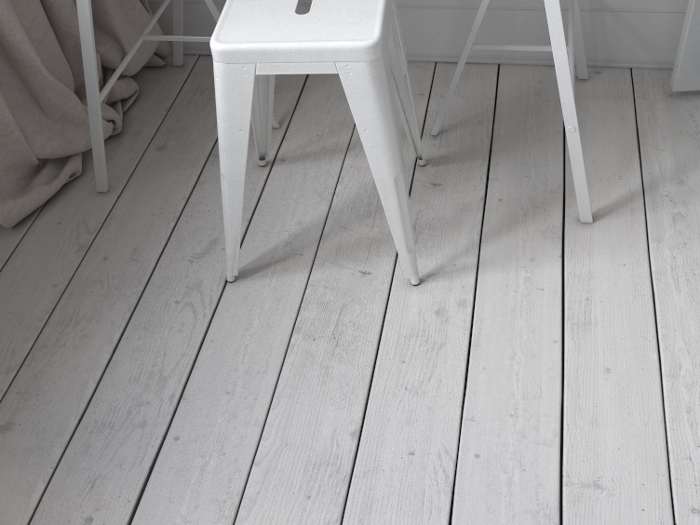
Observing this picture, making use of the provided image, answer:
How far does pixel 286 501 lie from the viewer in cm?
138

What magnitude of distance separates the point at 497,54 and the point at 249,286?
1.02m

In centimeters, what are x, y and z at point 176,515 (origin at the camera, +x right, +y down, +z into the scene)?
(-29, 42, 137)

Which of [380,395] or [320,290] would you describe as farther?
[320,290]

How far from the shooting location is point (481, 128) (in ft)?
6.75

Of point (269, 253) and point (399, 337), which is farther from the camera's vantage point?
point (269, 253)

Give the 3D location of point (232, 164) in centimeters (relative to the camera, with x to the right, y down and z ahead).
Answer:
(-22, -18, 155)

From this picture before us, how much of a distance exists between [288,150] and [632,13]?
0.95 meters

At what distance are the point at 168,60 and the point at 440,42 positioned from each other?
791mm

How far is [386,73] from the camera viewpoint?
1.43 m

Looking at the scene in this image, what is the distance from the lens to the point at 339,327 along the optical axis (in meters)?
1.64

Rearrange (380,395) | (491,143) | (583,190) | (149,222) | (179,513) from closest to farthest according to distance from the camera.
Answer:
(179,513) → (380,395) → (583,190) → (149,222) → (491,143)

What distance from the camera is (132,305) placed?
5.65 ft

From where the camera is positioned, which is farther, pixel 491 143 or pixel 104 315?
pixel 491 143

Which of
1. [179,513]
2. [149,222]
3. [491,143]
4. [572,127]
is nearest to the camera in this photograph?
[179,513]

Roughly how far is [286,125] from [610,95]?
0.84 m

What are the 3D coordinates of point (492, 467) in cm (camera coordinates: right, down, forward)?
(24, 35, 139)

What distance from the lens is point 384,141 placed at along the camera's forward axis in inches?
58.6

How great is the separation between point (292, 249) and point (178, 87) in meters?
0.76

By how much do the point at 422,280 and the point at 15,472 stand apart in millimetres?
846

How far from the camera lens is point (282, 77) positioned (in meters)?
2.29

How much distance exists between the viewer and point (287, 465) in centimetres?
142

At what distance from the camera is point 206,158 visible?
2062 millimetres
